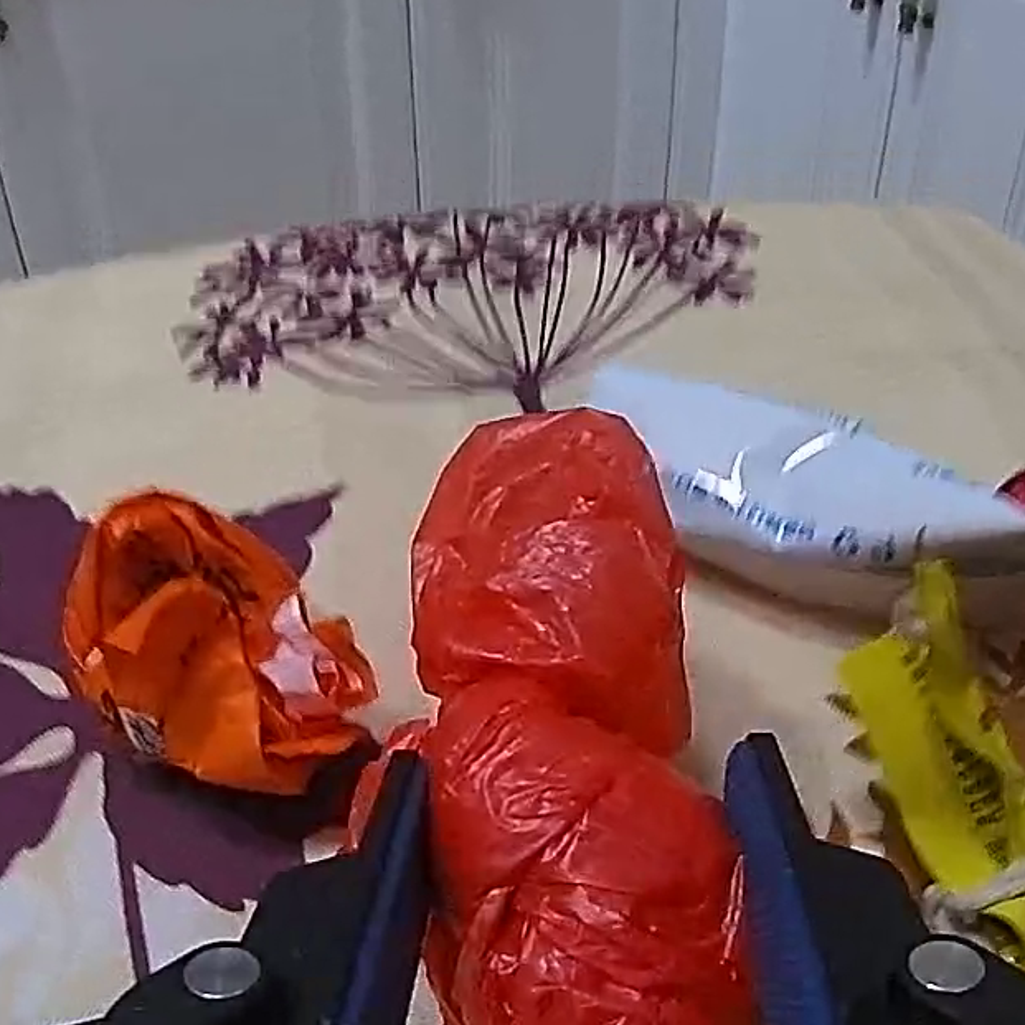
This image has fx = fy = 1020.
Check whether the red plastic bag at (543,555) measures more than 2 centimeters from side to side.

Yes

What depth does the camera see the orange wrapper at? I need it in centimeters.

14.9 centimeters

